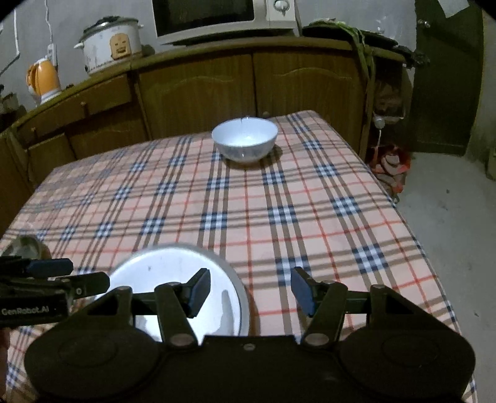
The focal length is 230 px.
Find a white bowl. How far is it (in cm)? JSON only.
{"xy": [244, 139], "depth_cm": 48.0}
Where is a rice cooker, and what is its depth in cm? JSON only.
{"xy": [108, 43], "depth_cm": 58.4}
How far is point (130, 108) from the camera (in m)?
0.662
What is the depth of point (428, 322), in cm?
5.3
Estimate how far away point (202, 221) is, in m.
0.345
